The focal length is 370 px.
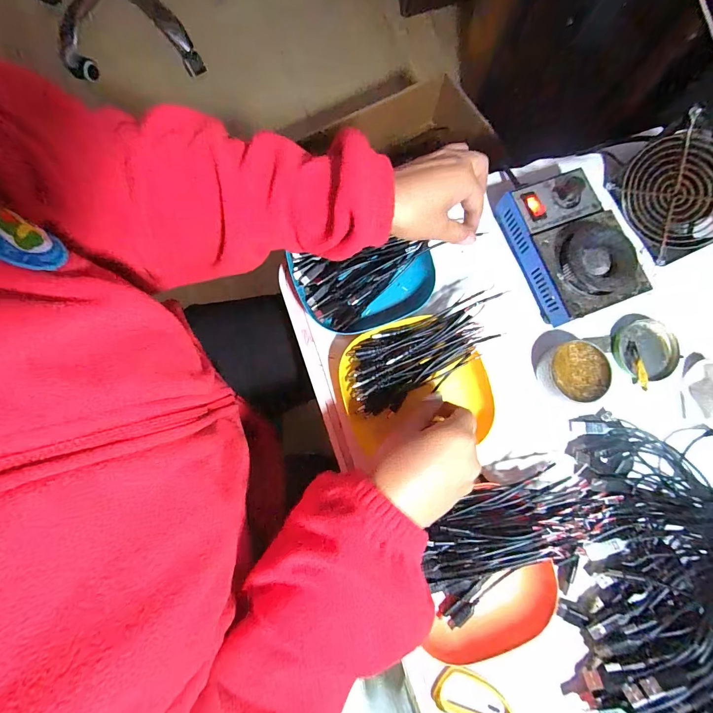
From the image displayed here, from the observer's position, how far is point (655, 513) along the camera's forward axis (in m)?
0.350

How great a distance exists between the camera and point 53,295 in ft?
0.623

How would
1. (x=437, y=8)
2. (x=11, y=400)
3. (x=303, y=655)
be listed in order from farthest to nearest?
(x=437, y=8) → (x=303, y=655) → (x=11, y=400)

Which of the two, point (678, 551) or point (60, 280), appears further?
point (678, 551)

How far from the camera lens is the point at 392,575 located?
0.800 feet

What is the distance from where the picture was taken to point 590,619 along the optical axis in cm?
33.4

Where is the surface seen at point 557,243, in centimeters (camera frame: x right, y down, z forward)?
(20.4, -11.5, 37.5)

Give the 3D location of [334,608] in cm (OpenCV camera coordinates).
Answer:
(-1.5, 16.5, 24.2)

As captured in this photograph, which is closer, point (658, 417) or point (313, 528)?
point (313, 528)

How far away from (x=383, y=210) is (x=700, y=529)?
0.415 m

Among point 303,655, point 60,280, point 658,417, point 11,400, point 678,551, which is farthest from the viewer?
point 658,417

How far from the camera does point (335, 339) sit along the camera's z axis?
0.386 meters

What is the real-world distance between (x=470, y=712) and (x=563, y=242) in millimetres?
447

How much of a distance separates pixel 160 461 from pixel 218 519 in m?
0.060

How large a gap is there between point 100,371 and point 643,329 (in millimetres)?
496

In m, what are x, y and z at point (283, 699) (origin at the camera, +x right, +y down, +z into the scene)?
(-0.046, 0.218, 0.235)

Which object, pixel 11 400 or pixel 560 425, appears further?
pixel 560 425

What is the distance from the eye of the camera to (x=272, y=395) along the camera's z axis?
0.511 m

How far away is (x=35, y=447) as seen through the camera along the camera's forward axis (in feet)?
0.593

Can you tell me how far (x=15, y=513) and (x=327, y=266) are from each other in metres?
0.292

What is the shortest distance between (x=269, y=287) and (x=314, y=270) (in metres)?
0.132

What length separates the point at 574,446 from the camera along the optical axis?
1.246 feet

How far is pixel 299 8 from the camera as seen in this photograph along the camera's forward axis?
3.639ft
